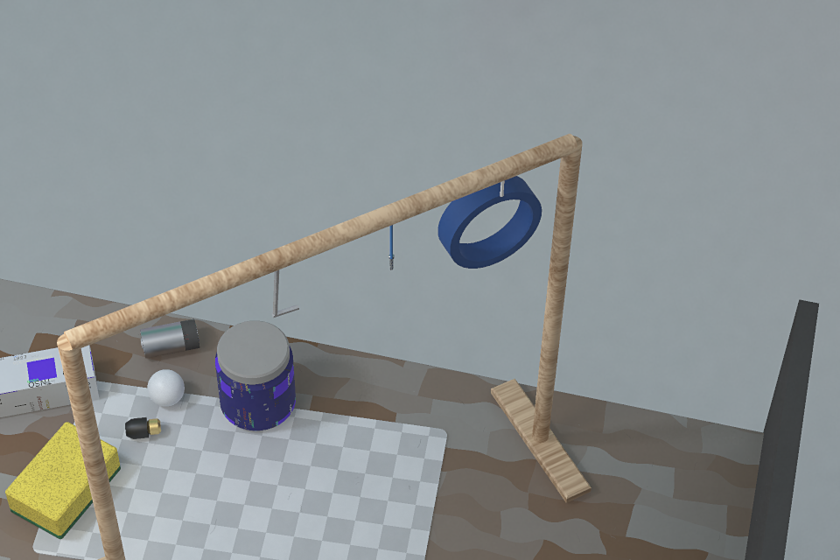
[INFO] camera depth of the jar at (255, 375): 1.9m
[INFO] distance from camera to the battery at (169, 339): 2.1m
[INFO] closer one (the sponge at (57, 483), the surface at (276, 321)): the sponge at (57, 483)
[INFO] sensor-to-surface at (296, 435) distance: 2.0m
